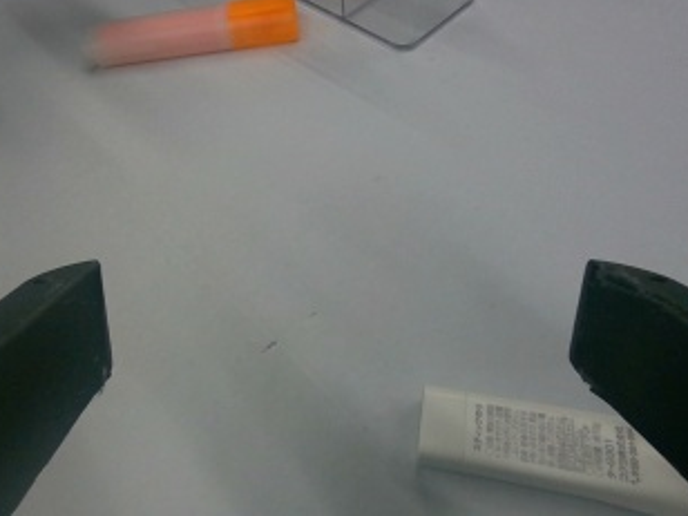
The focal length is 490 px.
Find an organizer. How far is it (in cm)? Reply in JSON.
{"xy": [394, 7], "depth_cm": 25.9}
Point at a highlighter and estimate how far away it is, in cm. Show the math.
Pixel: (197, 32)
Endpoints: (88, 47), (298, 15)
Apparent size = √((298 − 88)² + (47 − 15)²) = 212 px
Physical size ≈ 11.3 cm
Distance from the camera = focal length × physical size ÷ apparent size = 490 × 11.3 ÷ 212 = 26.1 cm
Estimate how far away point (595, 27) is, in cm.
23.1
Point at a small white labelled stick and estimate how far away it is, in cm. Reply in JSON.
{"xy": [550, 450], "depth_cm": 12.2}
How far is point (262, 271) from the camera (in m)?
0.186
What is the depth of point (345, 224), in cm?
19.2
